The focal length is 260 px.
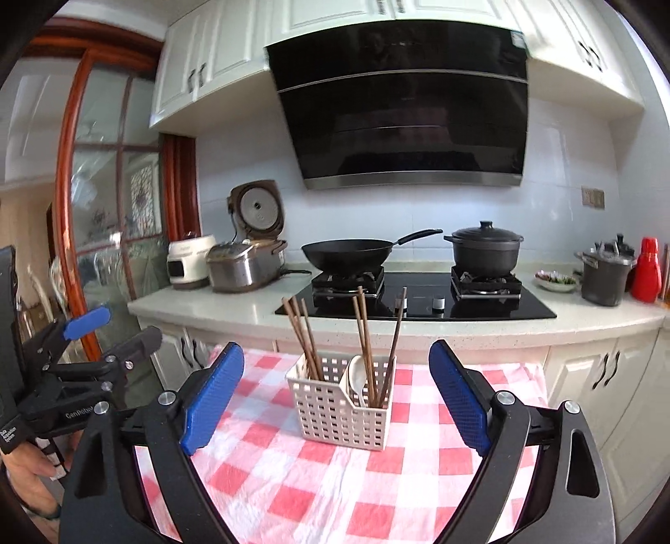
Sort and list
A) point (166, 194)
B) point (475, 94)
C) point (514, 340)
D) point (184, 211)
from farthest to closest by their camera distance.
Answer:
1. point (184, 211)
2. point (166, 194)
3. point (475, 94)
4. point (514, 340)

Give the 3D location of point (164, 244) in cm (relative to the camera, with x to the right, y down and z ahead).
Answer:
(-111.4, -21.1, 140.6)

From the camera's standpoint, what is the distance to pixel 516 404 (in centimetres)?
6.5

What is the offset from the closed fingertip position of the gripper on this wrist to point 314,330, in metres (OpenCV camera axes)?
(-0.054, 0.094, 0.485)

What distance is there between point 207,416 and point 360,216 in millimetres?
1094

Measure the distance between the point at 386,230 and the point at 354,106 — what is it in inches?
21.37

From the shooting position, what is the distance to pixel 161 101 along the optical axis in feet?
2.701

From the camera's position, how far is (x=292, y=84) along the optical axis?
726 mm

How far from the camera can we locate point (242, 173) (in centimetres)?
121.6

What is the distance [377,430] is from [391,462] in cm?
6.7

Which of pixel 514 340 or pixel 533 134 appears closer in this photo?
pixel 514 340

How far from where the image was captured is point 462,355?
537mm

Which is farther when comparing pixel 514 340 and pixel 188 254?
pixel 188 254

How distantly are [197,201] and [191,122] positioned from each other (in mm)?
489

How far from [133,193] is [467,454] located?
1678 millimetres

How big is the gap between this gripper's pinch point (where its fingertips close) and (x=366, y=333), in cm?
23.8

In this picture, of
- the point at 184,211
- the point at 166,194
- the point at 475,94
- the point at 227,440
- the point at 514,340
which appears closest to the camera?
the point at 227,440

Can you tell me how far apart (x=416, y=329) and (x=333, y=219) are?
723mm

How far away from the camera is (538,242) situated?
908 millimetres

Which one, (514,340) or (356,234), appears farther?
(356,234)

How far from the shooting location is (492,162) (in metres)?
0.776

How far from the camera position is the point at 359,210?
43.64 inches

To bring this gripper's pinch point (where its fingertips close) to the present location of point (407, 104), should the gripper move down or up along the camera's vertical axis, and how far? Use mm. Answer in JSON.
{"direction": "up", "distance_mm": 621}

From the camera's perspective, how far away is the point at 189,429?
6.5 centimetres

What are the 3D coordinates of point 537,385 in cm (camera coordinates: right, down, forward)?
(45.0, 24.4, 41.2)

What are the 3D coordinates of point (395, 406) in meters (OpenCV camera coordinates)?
(0.116, 0.255, 0.452)

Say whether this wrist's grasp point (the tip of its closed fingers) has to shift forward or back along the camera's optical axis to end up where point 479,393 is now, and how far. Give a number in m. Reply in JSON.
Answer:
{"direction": "back", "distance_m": 0.053}
